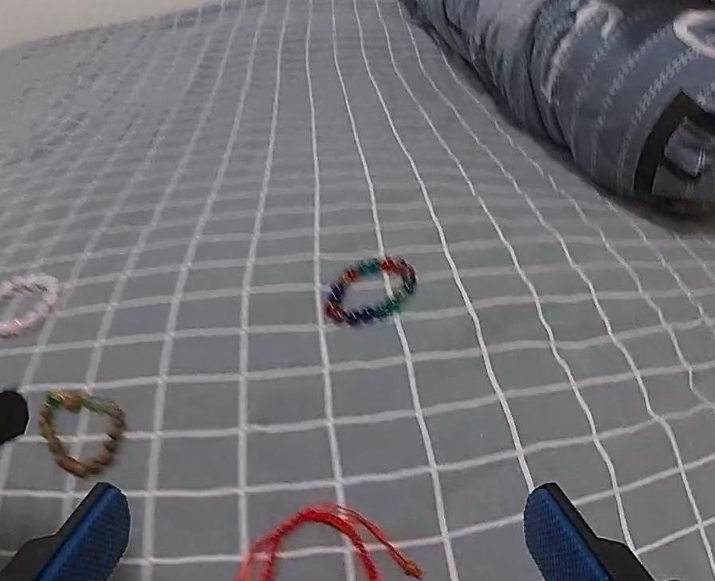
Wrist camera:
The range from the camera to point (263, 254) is 37.1 centimetres.
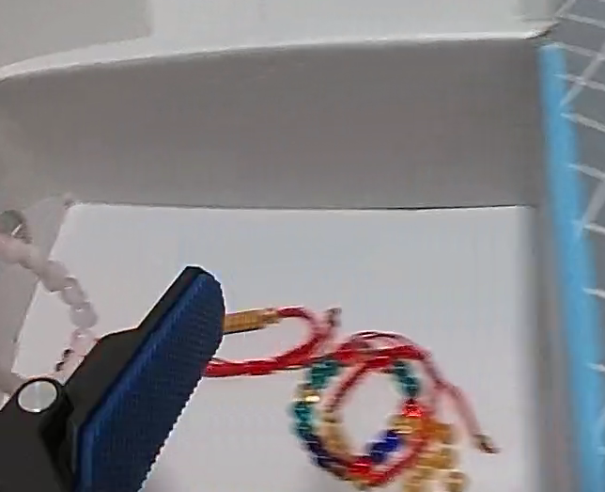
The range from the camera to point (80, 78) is 29.4 centimetres.
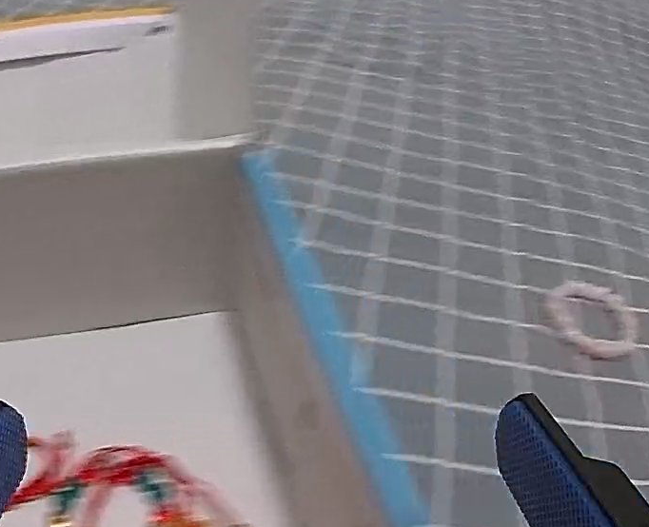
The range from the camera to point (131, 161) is 24.6 centimetres.
